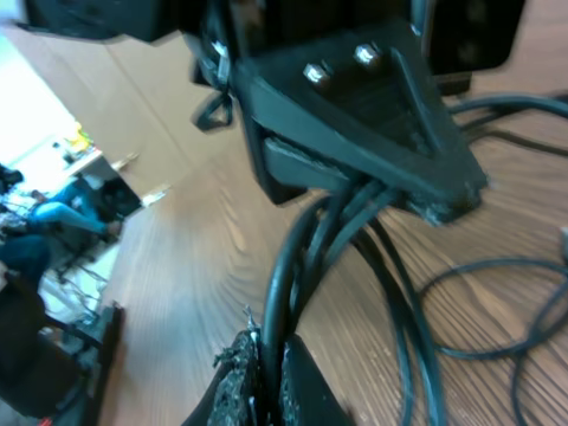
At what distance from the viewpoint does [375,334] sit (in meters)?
0.295

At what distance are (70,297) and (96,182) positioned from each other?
3.797ft

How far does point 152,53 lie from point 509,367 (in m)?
0.809

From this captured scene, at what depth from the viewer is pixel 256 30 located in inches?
5.61

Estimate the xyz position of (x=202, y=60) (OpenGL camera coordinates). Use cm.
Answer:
(-4.4, 8.3, -20.8)

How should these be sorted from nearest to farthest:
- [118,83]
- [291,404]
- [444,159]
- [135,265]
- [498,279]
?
[291,404] < [444,159] < [498,279] < [135,265] < [118,83]

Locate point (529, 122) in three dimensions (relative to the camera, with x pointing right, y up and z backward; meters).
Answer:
(0.254, 0.094, -0.397)

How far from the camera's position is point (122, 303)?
1.848 ft

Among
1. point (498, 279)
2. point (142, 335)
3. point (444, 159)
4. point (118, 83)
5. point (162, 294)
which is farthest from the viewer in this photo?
point (118, 83)

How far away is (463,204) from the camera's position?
10.8 centimetres

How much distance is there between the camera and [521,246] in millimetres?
288

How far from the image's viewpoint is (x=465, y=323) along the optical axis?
264 millimetres

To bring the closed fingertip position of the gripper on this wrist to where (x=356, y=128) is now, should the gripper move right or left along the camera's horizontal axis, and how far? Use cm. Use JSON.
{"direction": "right", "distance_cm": 2.4}

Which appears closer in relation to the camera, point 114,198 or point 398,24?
point 398,24

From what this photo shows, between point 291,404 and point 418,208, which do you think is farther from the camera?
point 418,208

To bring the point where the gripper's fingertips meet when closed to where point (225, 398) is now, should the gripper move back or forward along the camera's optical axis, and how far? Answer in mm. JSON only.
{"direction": "back", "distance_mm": 33}

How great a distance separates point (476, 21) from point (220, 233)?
45.8cm

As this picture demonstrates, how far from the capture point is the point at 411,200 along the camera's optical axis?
11.7 centimetres

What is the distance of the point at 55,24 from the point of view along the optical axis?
0.197 meters

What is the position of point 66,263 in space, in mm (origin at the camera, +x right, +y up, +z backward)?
(-1975, -458, -3451)

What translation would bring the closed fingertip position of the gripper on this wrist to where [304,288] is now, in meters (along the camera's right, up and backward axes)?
(0.007, 0.015, -0.004)

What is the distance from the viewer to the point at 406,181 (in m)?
0.112

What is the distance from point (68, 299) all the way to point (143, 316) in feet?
8.591

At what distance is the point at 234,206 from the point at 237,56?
18.87 inches

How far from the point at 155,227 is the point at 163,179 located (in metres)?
0.180

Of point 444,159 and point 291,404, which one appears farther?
point 444,159

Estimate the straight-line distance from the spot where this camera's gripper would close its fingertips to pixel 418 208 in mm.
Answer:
58
